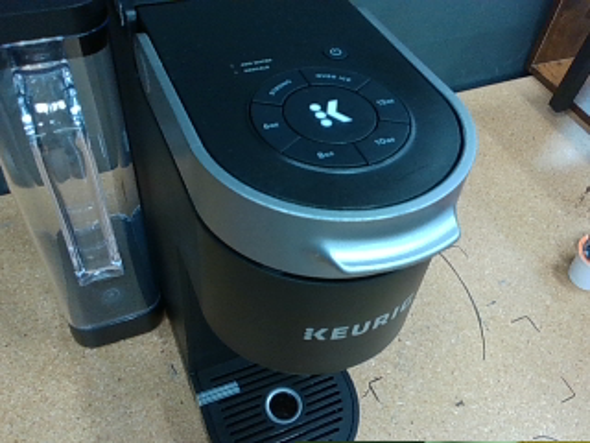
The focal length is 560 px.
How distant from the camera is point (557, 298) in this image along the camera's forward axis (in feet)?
1.87

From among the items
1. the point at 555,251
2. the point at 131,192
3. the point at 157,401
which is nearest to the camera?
the point at 131,192

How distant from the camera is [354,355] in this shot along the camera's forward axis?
0.879 feet

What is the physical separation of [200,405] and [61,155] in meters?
0.23

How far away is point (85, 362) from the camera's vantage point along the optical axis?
47.4 cm

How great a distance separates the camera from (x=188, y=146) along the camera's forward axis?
0.703 feet

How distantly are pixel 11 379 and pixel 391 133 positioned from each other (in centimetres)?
39.2

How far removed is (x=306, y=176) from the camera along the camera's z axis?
20.5cm

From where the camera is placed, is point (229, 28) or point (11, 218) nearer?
point (229, 28)

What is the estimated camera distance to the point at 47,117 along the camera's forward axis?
0.27m

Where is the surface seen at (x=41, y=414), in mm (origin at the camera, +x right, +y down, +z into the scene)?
(-204, 150, 442)

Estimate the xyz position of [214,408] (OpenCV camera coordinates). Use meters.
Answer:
(-0.068, 0.142, 0.429)

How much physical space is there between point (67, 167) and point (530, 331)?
440 mm

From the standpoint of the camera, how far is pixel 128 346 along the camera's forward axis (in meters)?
0.49

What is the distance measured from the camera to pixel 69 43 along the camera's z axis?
288 mm

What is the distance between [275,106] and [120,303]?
29.1 cm

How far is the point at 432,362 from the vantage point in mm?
506

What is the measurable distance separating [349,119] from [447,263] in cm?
38.8

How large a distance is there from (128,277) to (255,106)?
260 millimetres

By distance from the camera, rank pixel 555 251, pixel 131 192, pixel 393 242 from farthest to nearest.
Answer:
pixel 555 251 > pixel 131 192 > pixel 393 242

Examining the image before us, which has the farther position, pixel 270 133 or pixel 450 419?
pixel 450 419

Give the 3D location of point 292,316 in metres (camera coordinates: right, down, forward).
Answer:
(-0.005, 0.040, 0.238)
